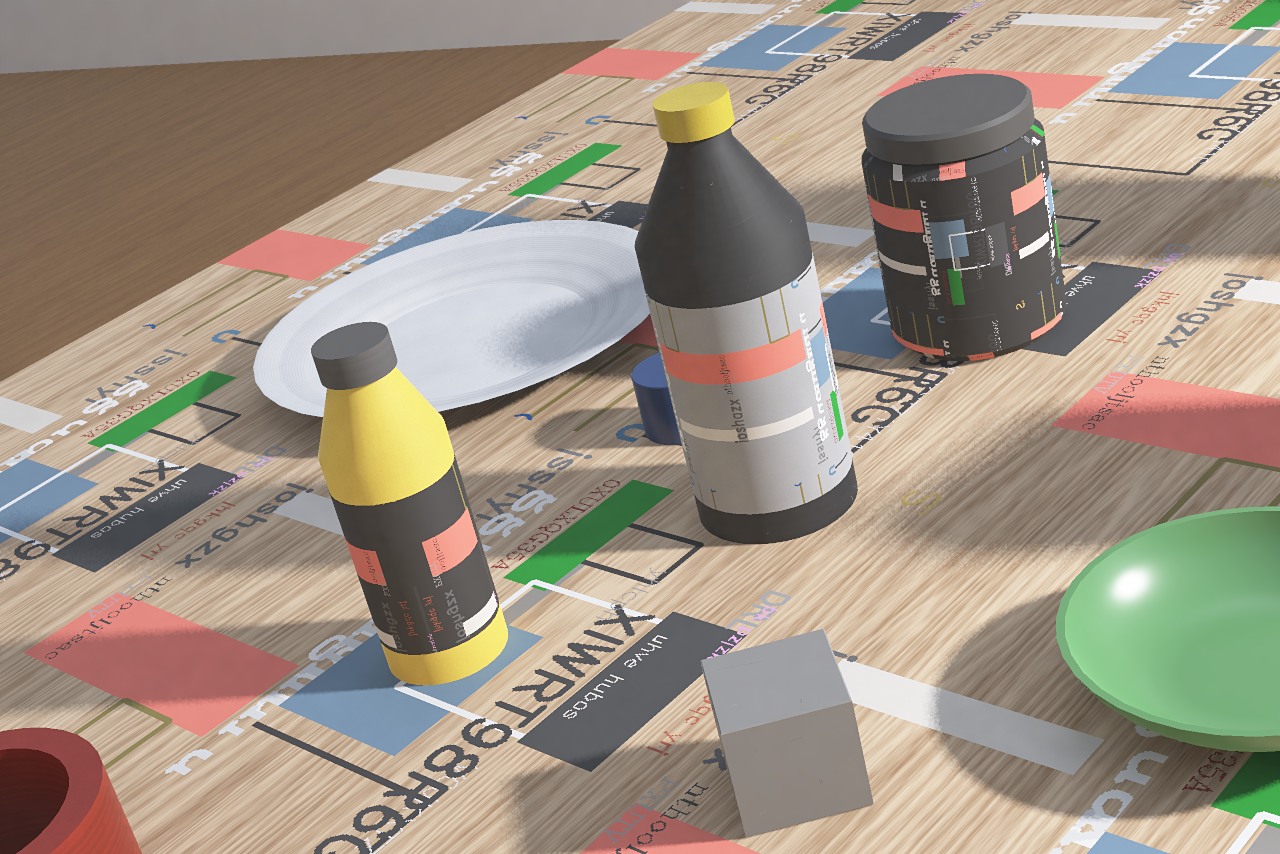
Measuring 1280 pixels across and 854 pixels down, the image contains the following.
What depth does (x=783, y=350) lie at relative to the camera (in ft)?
2.558

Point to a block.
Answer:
(787, 732)

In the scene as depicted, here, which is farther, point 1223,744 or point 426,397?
point 426,397

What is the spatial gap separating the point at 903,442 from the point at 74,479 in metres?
0.440

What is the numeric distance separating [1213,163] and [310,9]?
321.0cm

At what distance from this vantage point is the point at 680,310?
77.4cm

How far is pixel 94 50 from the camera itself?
437.7 centimetres

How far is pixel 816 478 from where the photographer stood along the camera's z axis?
80.9 cm

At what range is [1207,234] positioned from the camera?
982 millimetres

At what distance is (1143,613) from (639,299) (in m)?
0.394

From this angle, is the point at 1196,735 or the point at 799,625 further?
the point at 799,625

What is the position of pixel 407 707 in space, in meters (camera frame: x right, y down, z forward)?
(-0.091, 0.110, 0.771)

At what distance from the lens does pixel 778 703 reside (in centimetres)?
64.5

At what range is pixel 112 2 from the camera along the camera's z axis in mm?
4276

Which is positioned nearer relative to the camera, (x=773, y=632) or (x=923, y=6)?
(x=773, y=632)

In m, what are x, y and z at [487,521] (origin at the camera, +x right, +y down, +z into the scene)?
(-0.069, 0.043, 0.887)

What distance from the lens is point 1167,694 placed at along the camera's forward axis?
2.196 ft

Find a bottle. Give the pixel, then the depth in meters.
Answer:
[741, 331], 0.771 meters

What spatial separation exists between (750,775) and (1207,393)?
316 millimetres
